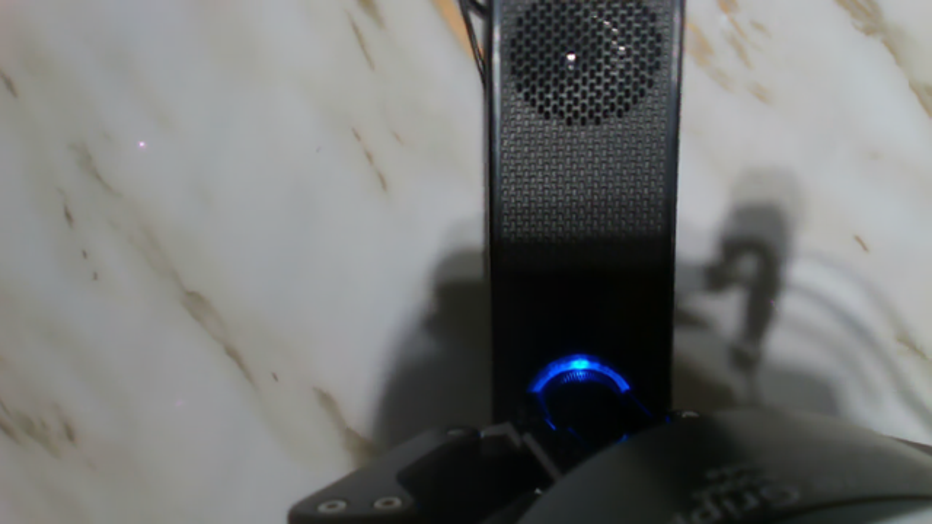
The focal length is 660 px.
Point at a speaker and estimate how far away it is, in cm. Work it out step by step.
Pixel: (584, 56)
Edge pixels: (488, 211), (674, 211)
Size in the image = 674 - 488 = 186 px
True size ≈ 5.9 cm
Depth = focal length × true size / size in the image = 660 × 5.9 / 186 = 20.9 cm
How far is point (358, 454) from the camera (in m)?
0.287
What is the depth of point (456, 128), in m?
0.264
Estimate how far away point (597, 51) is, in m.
0.202
